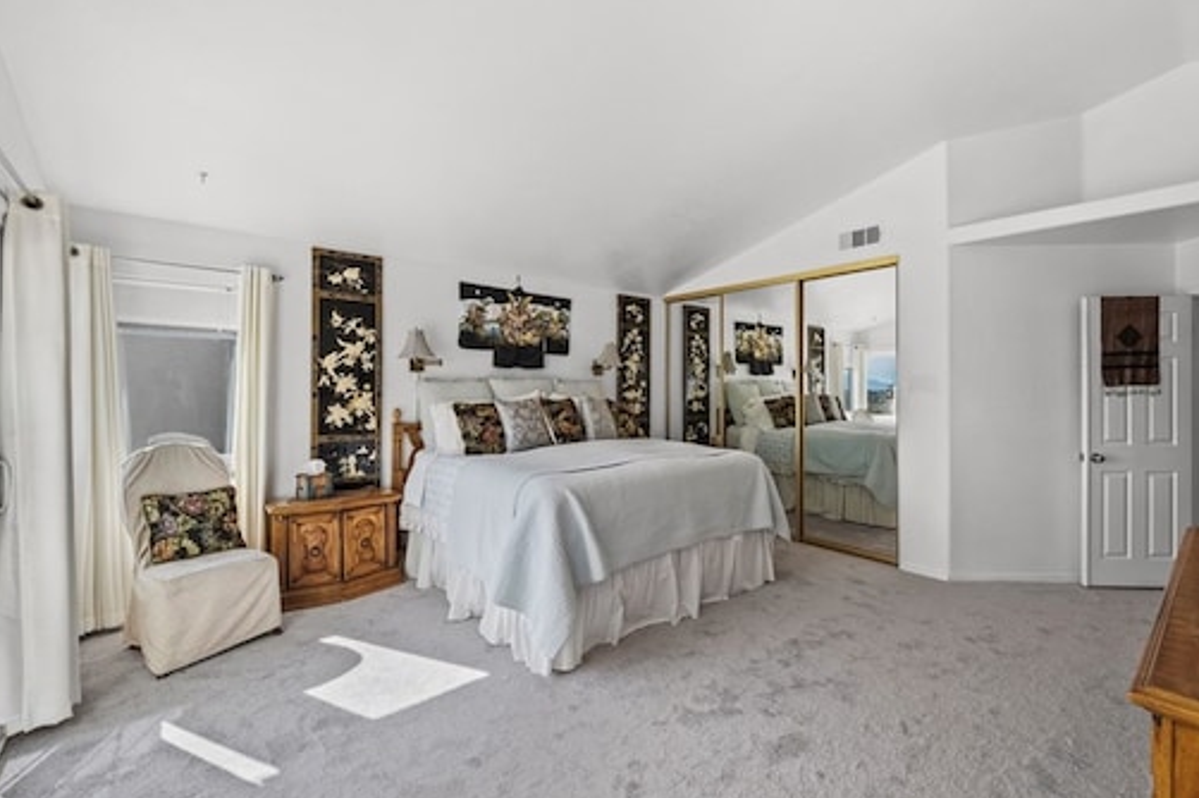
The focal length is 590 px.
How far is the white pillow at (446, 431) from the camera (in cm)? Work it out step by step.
Opposite edges: (446, 402), (446, 455)
Physical size ≈ 35.1 cm
Size in pixels = 455 − 402 = 53 px
Depth = focal length × physical size / size in pixels = 590 × 35.1 / 53 = 390.7 cm
